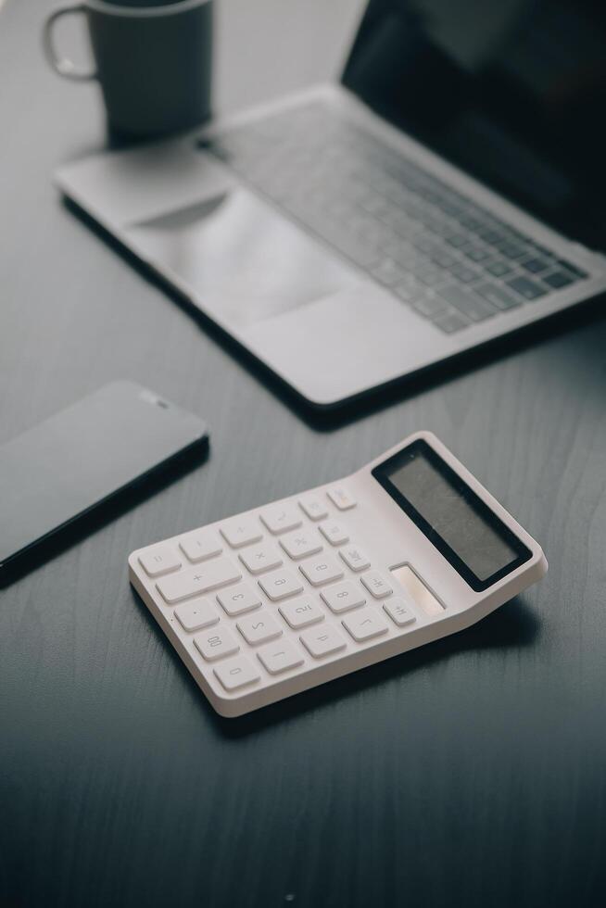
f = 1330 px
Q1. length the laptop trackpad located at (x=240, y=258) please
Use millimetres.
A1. 136

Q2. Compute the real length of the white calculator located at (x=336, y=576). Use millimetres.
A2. 162

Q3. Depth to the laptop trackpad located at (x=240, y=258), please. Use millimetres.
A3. 755

